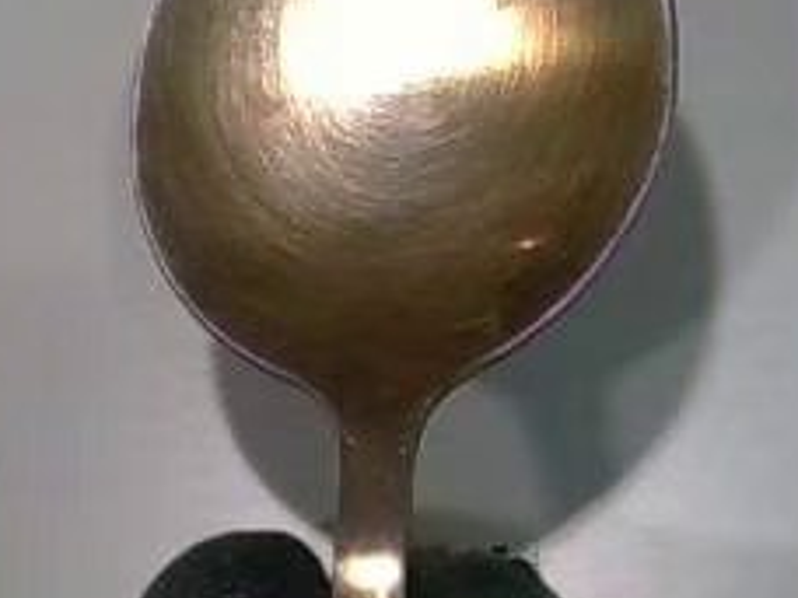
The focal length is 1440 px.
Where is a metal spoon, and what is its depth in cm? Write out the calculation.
Position in the image: (407, 85)
Endpoints: (142, 175), (551, 321)
Span in pixels = sqrt((551 - 142)^2 + (321 - 175)^2) = 434 px
Physical span ≈ 3.4 cm
Distance from the camera = focal length * physical span / span in pixels = 1440 * 3.4 / 434 = 11.3 cm
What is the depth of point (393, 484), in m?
0.103
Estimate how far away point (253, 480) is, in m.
0.126
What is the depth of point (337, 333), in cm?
10.7
